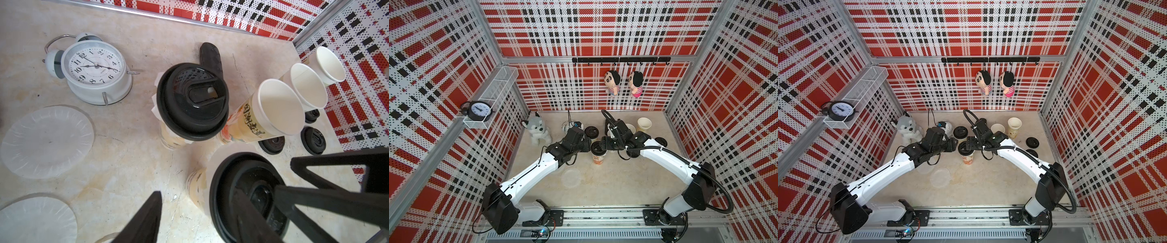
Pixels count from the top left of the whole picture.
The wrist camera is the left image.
TCP aim correction toward the black cylinder at <210, 56> ... Right: 38 millimetres, up: 63 millimetres.
sideways offset of the lid at <248, 177> from fingertips ... Right: 48 millimetres.
the white alarm clock at <95, 69> left-right relation to gripper ... Left.
Vertical fingertip aim correction toward the white alarm clock at <95, 69> (wrist cam) ... Up.
